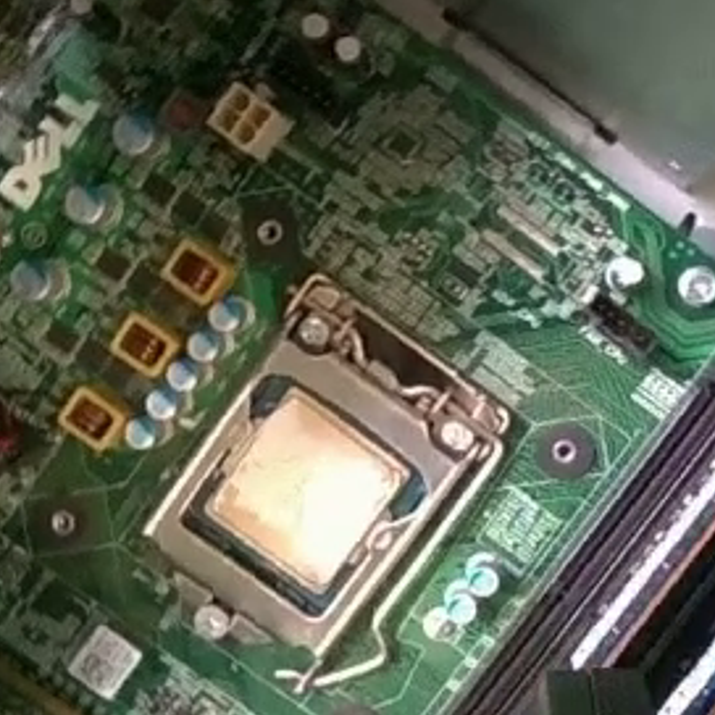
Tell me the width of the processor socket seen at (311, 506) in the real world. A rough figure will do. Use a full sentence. The width across the processor socket seen at (311, 506) works out to 5 cm.
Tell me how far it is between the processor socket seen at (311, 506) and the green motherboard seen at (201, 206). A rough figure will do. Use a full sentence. The green motherboard seen at (201, 206) lies at a distance from the processor socket seen at (311, 506) of about 7 cm.
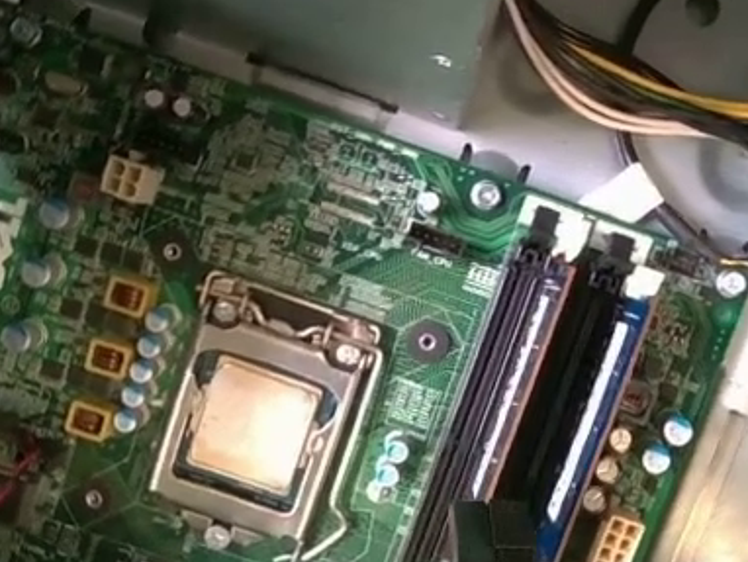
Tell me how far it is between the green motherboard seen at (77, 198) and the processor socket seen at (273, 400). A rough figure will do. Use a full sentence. The processor socket seen at (273, 400) lies at a distance from the green motherboard seen at (77, 198) of about 8 cm.
